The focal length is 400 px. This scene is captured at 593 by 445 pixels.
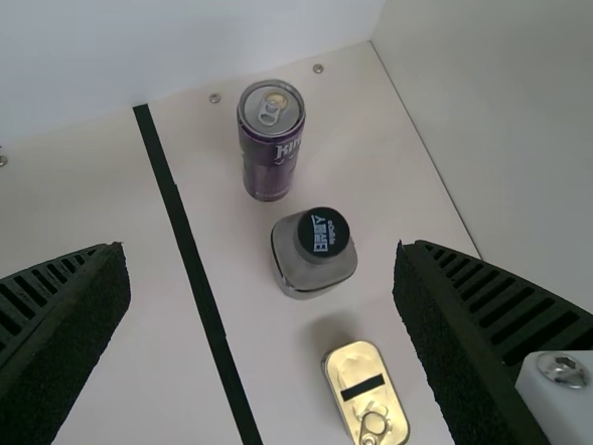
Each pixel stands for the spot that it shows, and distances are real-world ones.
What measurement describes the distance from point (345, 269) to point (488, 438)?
0.251 m

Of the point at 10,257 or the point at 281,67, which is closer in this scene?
the point at 10,257

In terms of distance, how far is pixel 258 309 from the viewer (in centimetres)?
42.2

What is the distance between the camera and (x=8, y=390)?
0.204ft

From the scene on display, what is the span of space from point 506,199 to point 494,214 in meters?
0.028

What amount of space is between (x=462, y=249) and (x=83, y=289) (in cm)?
44.3

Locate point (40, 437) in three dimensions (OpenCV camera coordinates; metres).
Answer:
(-0.048, 0.040, 0.071)

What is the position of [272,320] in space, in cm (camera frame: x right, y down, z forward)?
(-2.6, 10.5, 42.0)

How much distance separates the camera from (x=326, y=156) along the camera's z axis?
480mm

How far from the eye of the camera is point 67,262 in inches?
3.87

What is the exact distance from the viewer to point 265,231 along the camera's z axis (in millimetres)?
448

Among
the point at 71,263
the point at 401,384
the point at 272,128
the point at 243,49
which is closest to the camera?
the point at 71,263

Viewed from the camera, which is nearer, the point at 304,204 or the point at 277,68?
the point at 304,204

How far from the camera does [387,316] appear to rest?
43.1cm

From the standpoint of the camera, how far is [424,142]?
49.4 cm

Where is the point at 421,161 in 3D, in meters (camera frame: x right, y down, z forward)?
(0.153, -0.075, 0.488)

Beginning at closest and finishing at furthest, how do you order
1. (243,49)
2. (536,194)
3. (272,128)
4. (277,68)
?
1. (272,128)
2. (536,194)
3. (243,49)
4. (277,68)

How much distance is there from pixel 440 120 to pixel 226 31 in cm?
25.6

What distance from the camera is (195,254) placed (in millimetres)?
433

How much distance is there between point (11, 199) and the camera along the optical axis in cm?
43.3

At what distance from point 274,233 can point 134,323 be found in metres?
0.198

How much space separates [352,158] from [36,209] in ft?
1.203

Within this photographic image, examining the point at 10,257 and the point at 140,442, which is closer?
the point at 140,442
